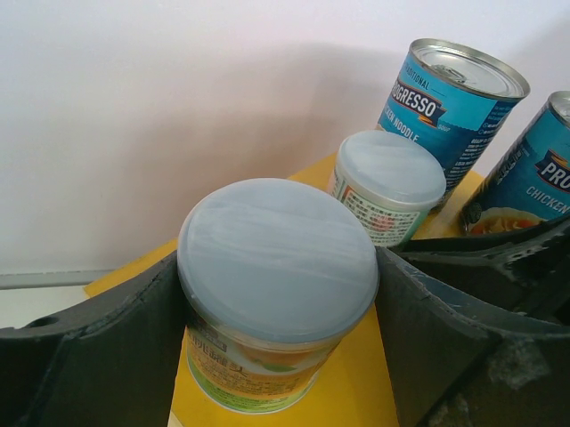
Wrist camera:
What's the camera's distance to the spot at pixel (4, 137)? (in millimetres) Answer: 381 mm
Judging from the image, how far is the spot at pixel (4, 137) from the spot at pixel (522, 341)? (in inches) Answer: 19.4 in
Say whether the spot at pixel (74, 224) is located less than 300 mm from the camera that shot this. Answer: no
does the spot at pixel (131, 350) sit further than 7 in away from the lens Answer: no
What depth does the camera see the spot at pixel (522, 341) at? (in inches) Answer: 2.1 in
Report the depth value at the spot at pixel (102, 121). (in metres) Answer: 0.389 m
